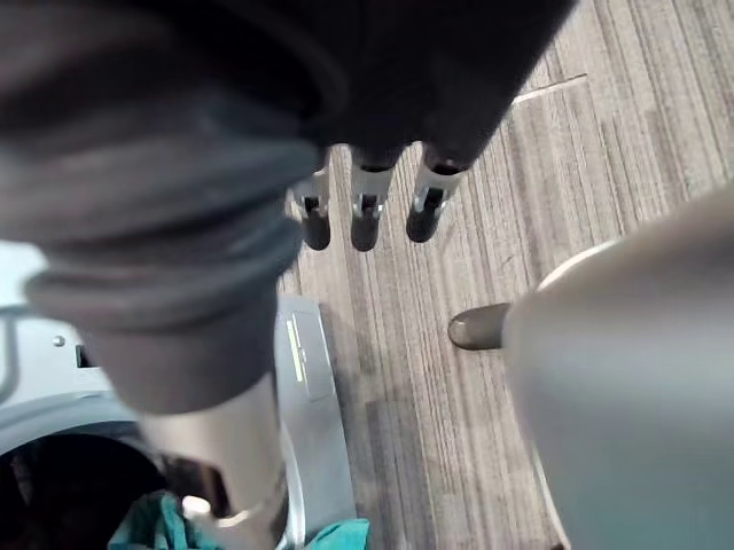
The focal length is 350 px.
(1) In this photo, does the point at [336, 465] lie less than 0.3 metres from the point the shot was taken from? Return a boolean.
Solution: false
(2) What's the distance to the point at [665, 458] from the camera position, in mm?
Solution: 128 millimetres or so.
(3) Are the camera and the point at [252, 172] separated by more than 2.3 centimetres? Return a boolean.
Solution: true
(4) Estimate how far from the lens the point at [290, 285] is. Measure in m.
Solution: Around 0.704 metres.
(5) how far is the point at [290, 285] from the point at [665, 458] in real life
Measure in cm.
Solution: It comes to 63.2 centimetres.
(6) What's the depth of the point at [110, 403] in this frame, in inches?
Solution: The point at [110, 403] sits about 10.7 inches away.
